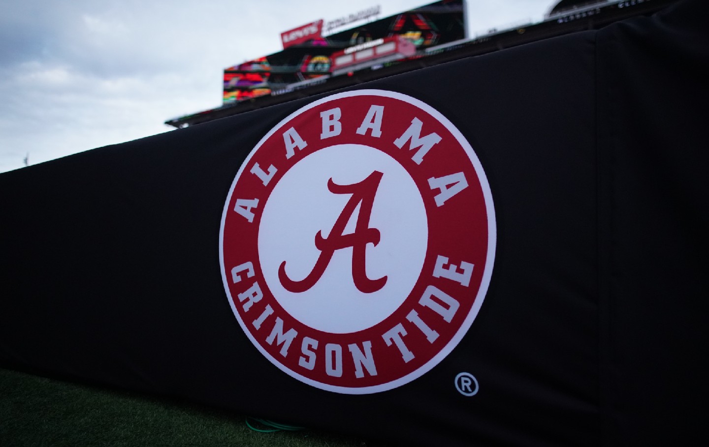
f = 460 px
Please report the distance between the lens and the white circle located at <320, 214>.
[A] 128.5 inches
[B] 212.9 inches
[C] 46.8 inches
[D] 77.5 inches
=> C
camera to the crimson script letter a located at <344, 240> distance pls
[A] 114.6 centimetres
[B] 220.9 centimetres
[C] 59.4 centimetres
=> A
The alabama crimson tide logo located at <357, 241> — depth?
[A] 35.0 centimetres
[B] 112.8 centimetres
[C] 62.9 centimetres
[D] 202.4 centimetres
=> B
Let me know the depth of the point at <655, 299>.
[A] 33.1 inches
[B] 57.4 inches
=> A
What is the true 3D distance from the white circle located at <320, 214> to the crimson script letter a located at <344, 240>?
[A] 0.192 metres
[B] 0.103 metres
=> B
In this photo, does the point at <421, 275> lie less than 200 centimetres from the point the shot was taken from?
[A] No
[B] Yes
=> B
